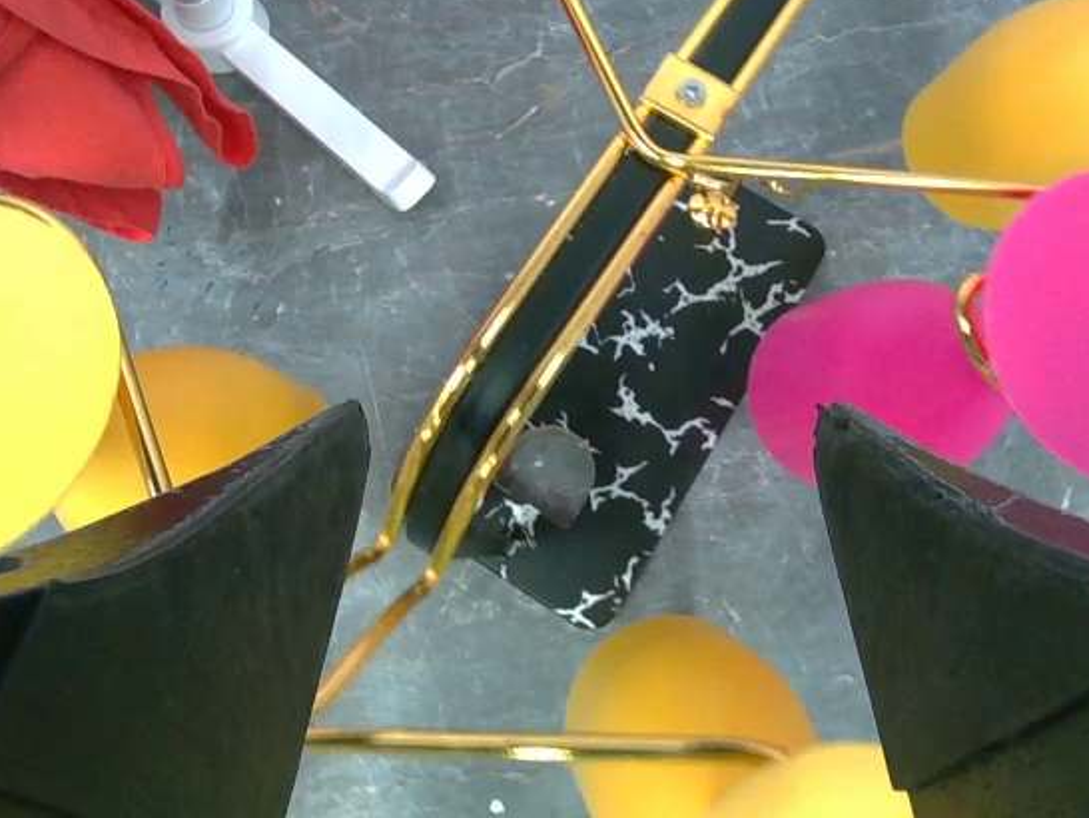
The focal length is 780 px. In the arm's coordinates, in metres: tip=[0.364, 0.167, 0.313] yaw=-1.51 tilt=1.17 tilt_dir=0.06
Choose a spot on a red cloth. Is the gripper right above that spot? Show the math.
Red cloth: pixel (64, 58)
Going straight down, the gripper lands at: (592, 519)
Offset right in the image ≈ -0.189 m
Offset up in the image ≈ 0.151 m
Image right, in the arm's axes = (cos(yaw), sin(yaw)) = (cos(-1.51), sin(-1.51)) = (0.061, -0.998)
Image up, in the arm's axes = (-sin(yaw), cos(yaw)) = (0.998, 0.061)
Move = offset right × image right + offset up × image up = -0.189 × (0.061, -0.998) + 0.151 × (0.998, 0.061) = (0.139, 0.198) m
Target = tip + move = (0.364, 0.167) + (0.139, 0.198) = (0.503, 0.365) m
Length of the move = √(0.139² + 0.198²) = 0.242 m
Lined up (within 0.02 m)? 0.242 ≥ 0.02, so no
